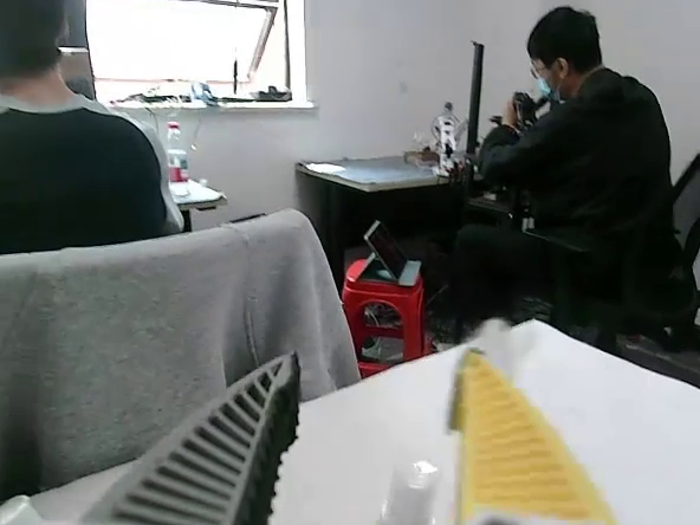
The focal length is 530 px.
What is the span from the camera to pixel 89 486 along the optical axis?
0.541 meters

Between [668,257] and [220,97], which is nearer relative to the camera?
[668,257]

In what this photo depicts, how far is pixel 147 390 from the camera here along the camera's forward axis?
0.582 meters

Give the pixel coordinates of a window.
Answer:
(181, 37)

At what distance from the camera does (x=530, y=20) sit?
116.84 inches

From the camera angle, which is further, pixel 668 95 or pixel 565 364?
pixel 668 95

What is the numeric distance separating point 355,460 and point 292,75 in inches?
94.57

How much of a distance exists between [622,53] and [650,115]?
1367 mm

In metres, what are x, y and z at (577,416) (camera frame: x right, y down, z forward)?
(0.256, 0.174, 0.608)

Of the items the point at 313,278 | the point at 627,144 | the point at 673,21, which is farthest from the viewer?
the point at 673,21

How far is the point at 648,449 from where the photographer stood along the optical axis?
0.559 m

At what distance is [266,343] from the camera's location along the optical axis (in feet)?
2.231

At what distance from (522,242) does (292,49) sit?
1.586 metres

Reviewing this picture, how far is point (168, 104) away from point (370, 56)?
1.070 metres

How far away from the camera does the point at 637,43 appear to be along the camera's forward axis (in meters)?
2.556

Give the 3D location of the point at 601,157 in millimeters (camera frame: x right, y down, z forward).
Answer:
(706, -294, 1513)

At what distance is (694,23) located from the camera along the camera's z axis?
2.354 metres

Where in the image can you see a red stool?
(387,315)

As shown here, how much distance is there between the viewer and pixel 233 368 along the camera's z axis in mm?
656
